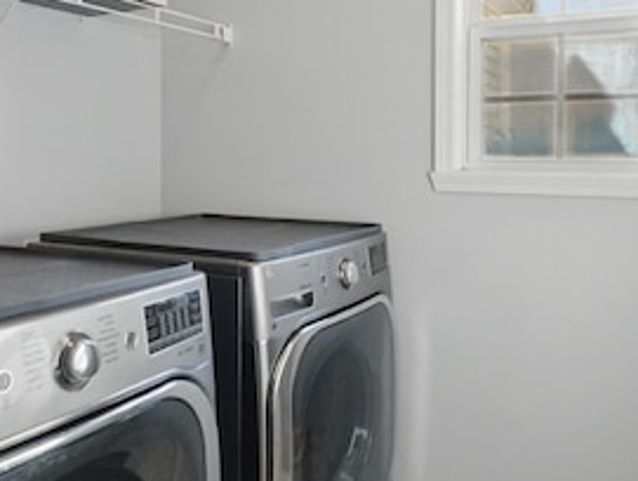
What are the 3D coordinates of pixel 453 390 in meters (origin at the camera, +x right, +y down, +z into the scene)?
(0.40, 0.44, 2.31)

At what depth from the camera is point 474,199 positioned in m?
2.21

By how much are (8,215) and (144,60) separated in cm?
76

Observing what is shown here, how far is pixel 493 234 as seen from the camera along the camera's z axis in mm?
2200

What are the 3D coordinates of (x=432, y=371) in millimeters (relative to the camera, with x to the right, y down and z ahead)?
(342, 387, 2335)

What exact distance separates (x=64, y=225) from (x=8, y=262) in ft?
2.29

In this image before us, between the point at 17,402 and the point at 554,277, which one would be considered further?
the point at 554,277

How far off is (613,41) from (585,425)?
3.54 feet

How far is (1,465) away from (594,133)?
1.74 m

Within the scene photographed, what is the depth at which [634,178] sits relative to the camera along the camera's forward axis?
1994 millimetres

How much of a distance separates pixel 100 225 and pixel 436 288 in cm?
109

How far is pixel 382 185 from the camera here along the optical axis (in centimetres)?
233

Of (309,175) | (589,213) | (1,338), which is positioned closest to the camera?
(1,338)

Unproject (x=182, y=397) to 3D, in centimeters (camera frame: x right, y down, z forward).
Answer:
(-25, 28, 141)

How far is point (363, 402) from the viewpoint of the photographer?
210 cm

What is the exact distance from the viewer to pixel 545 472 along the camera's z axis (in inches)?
87.4

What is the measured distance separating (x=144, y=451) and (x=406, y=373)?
1.17 metres

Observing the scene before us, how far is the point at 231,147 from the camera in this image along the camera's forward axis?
2.57m

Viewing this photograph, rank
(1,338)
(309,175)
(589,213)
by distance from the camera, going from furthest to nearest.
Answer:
(309,175)
(589,213)
(1,338)

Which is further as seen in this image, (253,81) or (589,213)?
(253,81)

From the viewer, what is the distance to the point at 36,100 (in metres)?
2.20

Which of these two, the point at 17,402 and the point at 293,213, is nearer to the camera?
the point at 17,402

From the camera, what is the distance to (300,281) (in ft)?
5.80
